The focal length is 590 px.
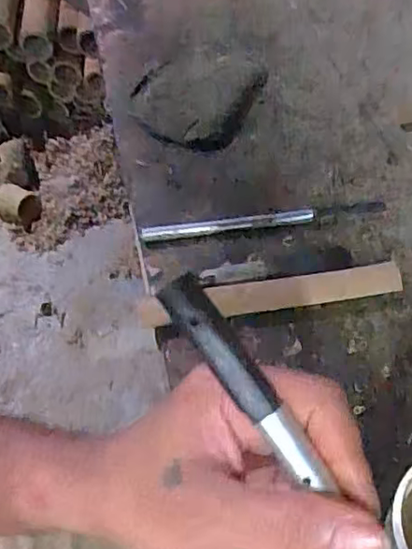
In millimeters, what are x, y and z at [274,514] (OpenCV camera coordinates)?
(23, 83, 191)

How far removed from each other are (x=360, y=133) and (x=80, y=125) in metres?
1.01

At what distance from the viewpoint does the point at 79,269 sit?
1297 millimetres

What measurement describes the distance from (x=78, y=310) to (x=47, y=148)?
50.7 cm

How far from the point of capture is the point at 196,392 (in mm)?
215

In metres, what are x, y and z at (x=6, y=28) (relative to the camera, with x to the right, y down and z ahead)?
(-0.424, -0.519, 1.426)

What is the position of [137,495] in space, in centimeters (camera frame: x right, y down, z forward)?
(-2.5, 8.2, 21.2)

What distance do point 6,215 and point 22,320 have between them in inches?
11.03

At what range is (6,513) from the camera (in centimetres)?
26.3

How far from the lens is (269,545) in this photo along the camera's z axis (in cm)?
19.2

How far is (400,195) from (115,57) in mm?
421

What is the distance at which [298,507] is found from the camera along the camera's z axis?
0.627 feet

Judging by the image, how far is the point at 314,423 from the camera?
0.671 feet

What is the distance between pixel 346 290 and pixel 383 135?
0.24 m

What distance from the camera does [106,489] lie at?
0.739 feet

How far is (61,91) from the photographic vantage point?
1510 mm

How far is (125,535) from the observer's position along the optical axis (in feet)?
0.71
